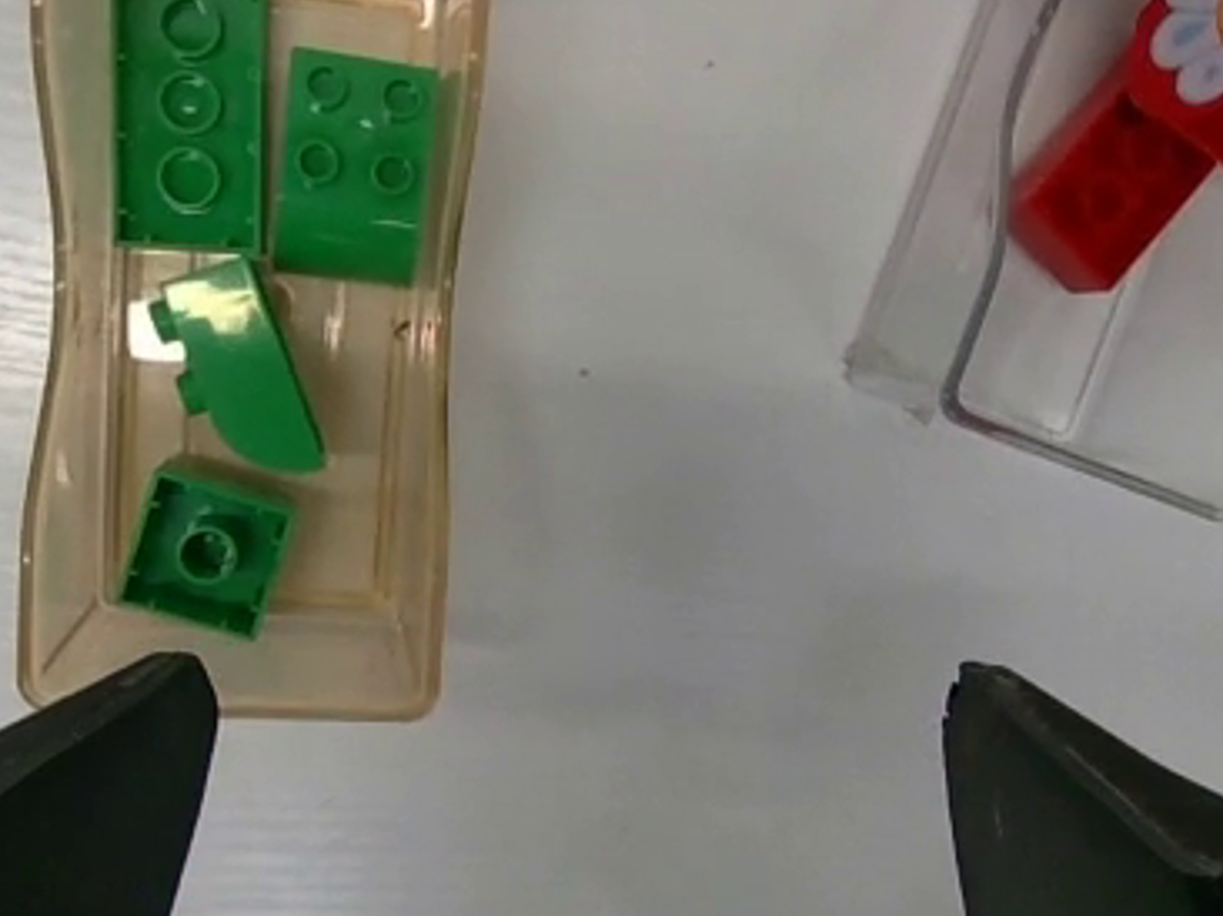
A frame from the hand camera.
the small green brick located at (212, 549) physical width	3.1 cm
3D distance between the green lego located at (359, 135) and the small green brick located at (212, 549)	9.6 cm
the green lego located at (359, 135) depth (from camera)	28.2 cm
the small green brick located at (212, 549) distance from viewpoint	29.2 cm
